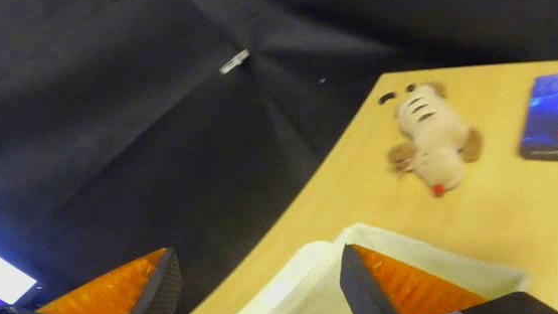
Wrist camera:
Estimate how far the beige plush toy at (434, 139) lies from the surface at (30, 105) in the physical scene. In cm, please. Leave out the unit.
94.2
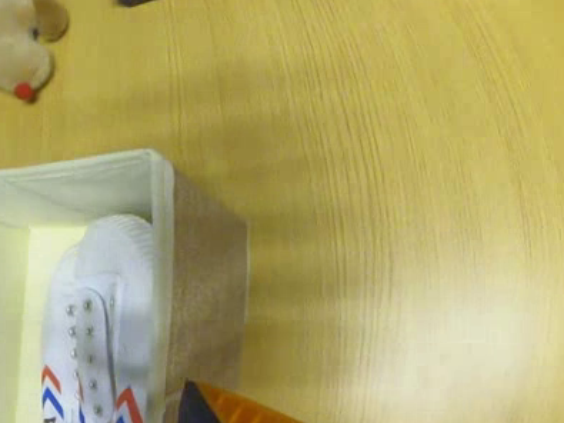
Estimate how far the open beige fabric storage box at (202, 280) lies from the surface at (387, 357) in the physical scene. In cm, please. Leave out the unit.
17.1
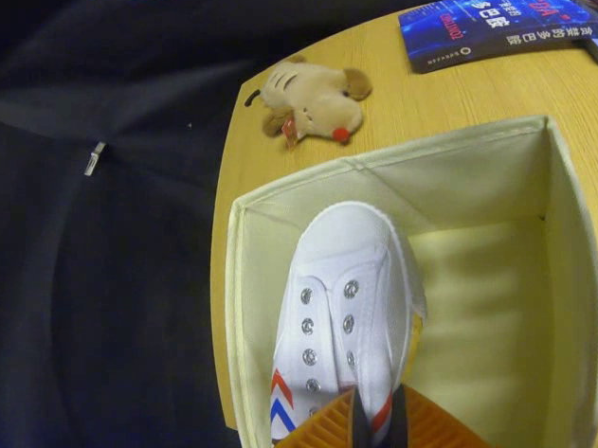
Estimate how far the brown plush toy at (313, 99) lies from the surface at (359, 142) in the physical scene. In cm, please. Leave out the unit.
9.2
